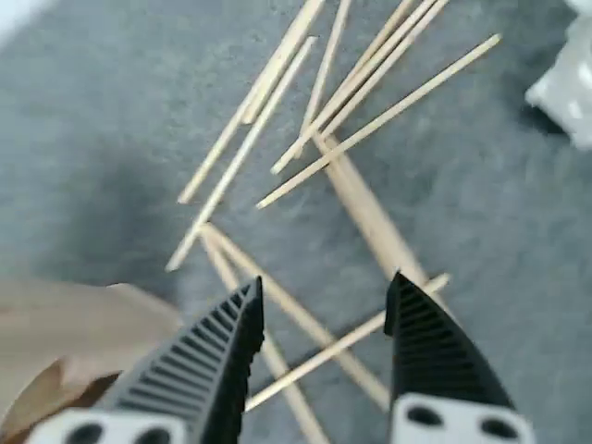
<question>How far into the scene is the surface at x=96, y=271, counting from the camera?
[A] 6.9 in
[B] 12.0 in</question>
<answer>B</answer>
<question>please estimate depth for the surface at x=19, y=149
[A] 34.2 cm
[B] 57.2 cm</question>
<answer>A</answer>
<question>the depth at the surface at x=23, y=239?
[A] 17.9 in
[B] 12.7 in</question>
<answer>B</answer>
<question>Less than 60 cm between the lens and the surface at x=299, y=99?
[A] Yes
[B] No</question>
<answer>A</answer>
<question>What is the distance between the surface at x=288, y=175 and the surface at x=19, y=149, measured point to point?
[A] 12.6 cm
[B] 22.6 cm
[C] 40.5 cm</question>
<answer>B</answer>
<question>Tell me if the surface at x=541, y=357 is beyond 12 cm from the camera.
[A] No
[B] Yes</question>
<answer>B</answer>
